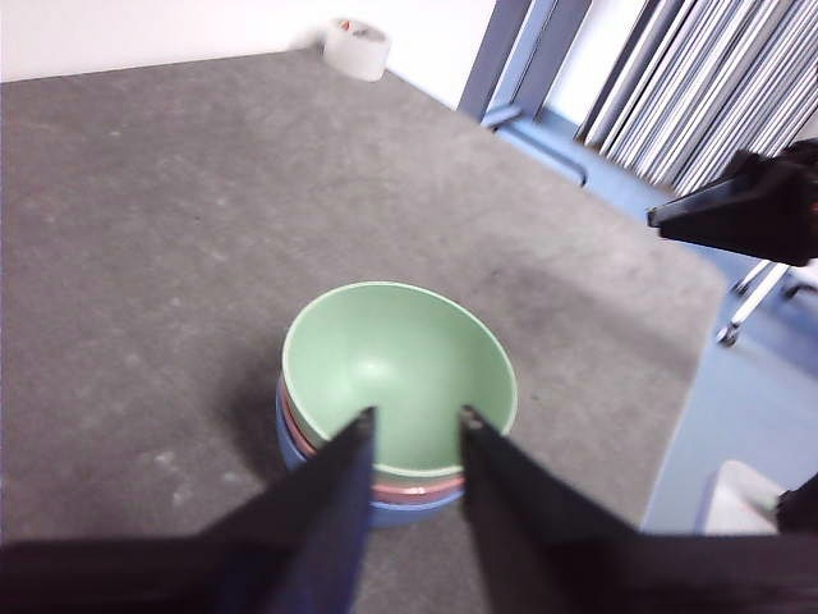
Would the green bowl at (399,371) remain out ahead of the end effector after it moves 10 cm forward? Yes.
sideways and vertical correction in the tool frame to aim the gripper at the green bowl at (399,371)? Left by 0.015 m, then down by 0.124 m.
